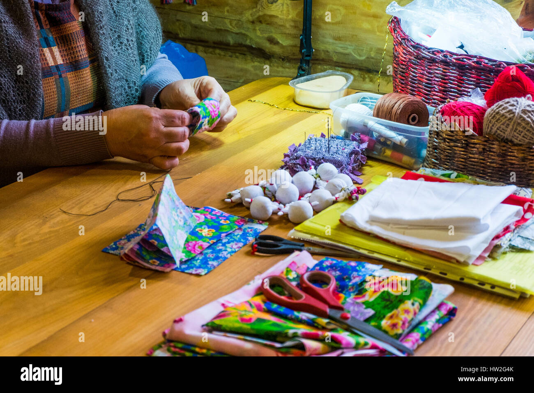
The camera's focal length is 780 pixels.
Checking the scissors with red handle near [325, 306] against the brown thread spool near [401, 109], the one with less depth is the scissors with red handle.
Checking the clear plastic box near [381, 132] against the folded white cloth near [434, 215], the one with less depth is the folded white cloth.
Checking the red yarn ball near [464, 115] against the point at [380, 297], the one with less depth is the point at [380, 297].
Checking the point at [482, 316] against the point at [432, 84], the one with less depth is the point at [482, 316].
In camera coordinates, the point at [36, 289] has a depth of 106.8 cm.
